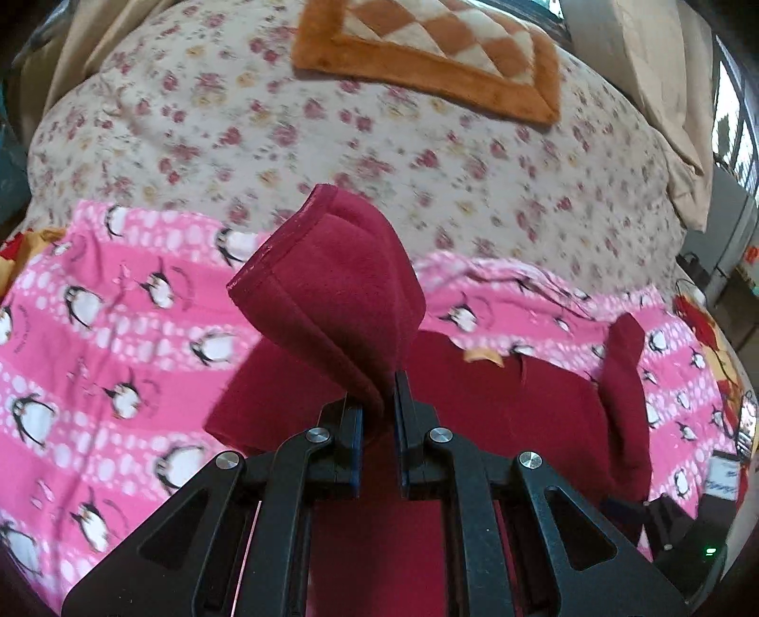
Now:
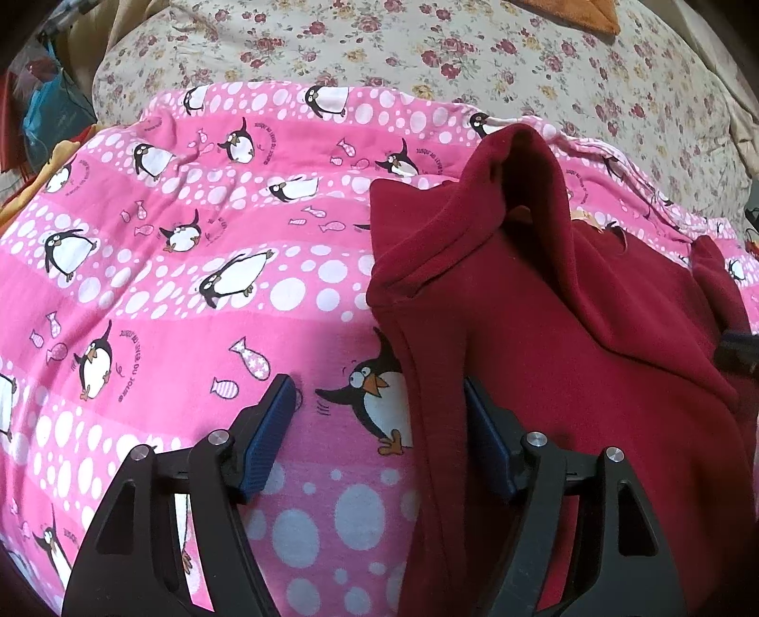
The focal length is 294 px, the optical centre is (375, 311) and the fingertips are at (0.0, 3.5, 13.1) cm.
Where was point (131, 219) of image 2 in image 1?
[77, 379]
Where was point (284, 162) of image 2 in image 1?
[201, 310]
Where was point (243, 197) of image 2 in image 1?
[169, 354]
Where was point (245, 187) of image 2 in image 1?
[170, 340]
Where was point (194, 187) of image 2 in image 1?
[124, 340]
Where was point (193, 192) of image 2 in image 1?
[124, 347]
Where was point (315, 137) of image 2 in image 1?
[227, 285]
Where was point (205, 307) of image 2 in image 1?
[166, 494]
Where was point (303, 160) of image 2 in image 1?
[218, 309]
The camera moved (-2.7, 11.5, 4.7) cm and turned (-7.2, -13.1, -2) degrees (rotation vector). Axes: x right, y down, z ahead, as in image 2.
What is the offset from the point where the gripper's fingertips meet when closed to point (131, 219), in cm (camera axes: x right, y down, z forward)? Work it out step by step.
Same point in image 1: (77, 379)
Lens distortion: too large to triangulate
Depth ≈ 18.7 cm
Right of the camera ≈ -22.2 cm
Down from the camera ≈ -8.3 cm
From the fingertips = (right, down, depth) − fingertips = (-22.2, -8.3, 18.7) − (0.0, 3.5, 13.1) = (-22.2, -11.8, 5.6) cm
Is that point where the fingertips would close? no
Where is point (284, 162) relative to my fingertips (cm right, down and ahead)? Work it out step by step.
Same point in image 1: (201, 310)
Lens distortion: too large to triangulate
Depth ≈ 27.6 cm
Right of the camera ≈ -9.8 cm
Down from the camera ≈ -16.1 cm
From the fingertips = (right, down, depth) − fingertips = (-9.8, -16.1, 27.6) − (0.0, 3.5, 13.1) = (-9.8, -19.6, 14.5) cm
Is that point where the fingertips would close? no
